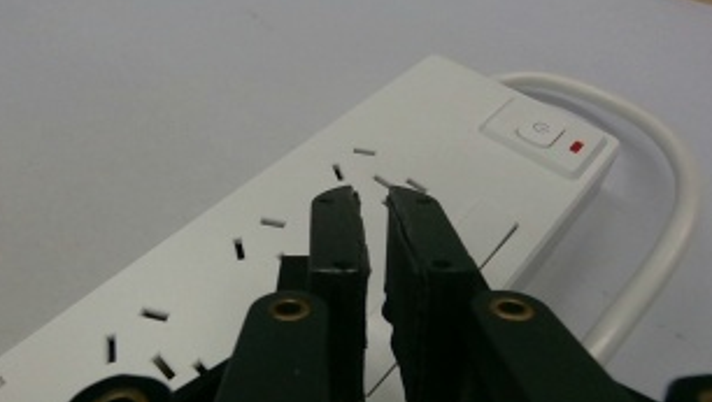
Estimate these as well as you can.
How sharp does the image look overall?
Slightly soft and blurry
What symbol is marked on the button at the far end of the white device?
A power symbol
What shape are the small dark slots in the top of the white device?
They are small, narrow rectangles.
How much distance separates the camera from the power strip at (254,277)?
roughly 143 millimeters
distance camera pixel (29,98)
roughly 229 millimeters
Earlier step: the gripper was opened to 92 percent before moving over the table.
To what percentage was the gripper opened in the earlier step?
92 percent
